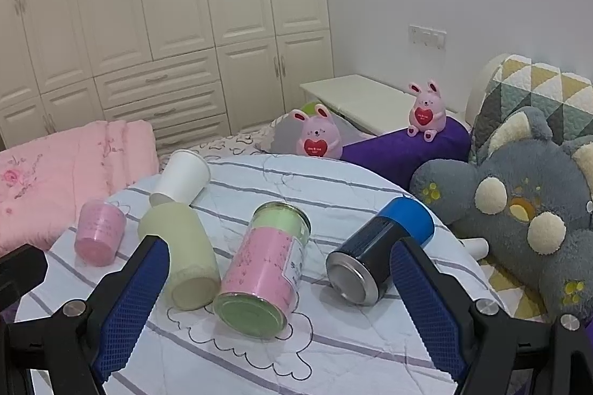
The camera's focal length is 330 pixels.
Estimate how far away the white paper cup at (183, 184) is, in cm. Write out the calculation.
Real span ≈ 6.2 cm
Endpoints: (162, 173), (199, 193)
Span in pixels = sqrt((199 - 162)^2 + (193 - 173)^2) = 42 px
Depth = focal length * real span / span in pixels = 330 * 6.2 / 42 = 48.7 cm
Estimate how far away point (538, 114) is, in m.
0.640
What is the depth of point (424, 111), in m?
0.874
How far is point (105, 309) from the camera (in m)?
0.072
